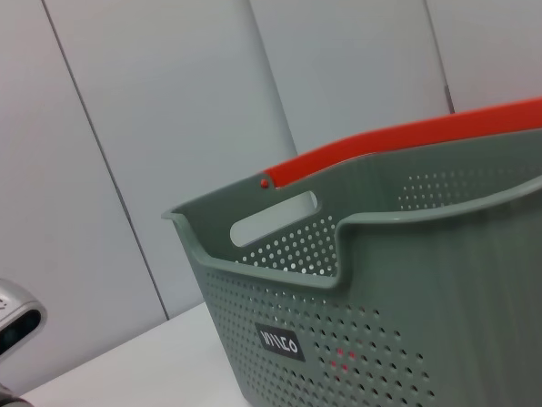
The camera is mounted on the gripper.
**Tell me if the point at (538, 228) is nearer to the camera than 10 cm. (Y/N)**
N

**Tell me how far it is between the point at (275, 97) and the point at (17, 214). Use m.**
Looks like 0.428 m.

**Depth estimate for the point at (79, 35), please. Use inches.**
Maybe 31.0 in.

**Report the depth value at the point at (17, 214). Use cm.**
Maybe 76.9 cm.

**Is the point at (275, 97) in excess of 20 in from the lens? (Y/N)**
Y

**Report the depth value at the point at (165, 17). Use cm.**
About 83.6 cm.

